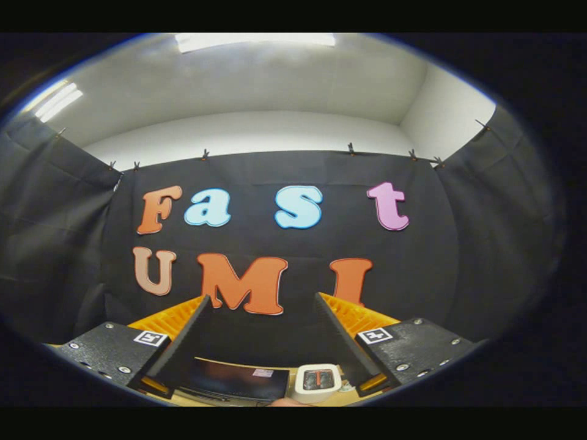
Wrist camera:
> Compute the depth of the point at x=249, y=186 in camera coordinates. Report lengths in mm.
about 948 millimeters
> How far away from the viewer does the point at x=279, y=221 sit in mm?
about 876 millimeters
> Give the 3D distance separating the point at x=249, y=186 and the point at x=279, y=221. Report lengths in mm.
about 258 millimeters
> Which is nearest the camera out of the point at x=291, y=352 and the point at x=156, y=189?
the point at x=291, y=352
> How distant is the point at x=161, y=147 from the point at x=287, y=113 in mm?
about 1633 millimeters
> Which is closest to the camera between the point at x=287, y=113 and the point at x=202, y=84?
the point at x=202, y=84
